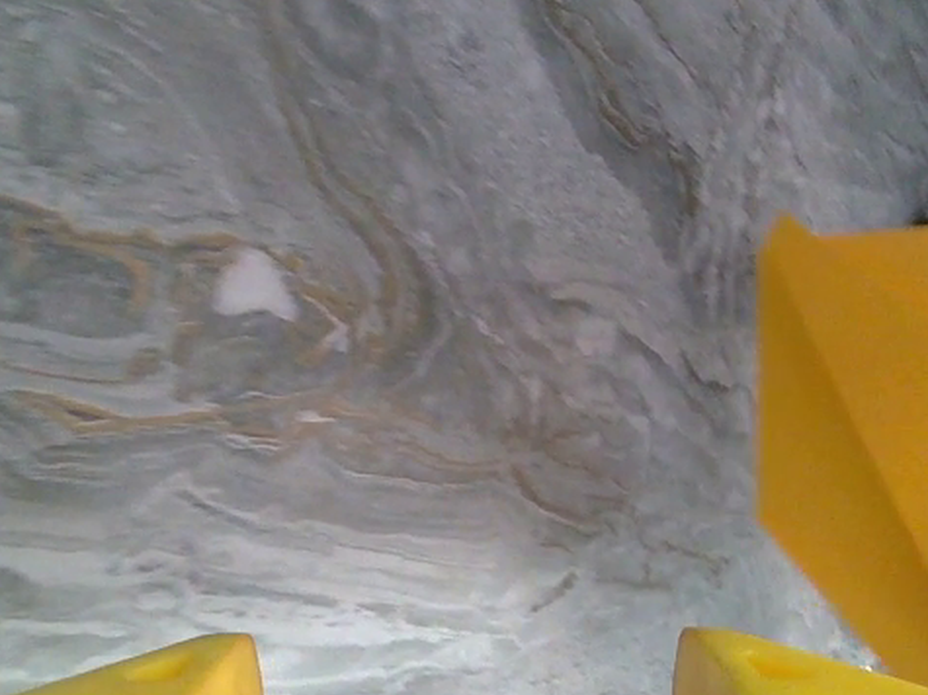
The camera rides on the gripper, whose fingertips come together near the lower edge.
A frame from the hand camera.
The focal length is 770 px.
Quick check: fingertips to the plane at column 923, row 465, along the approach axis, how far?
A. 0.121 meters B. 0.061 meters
A. 0.121 meters
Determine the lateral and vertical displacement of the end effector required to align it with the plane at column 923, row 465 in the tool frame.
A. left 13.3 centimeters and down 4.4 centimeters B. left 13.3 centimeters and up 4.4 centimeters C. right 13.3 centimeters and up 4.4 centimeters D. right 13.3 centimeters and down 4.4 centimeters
D. right 13.3 centimeters and down 4.4 centimeters
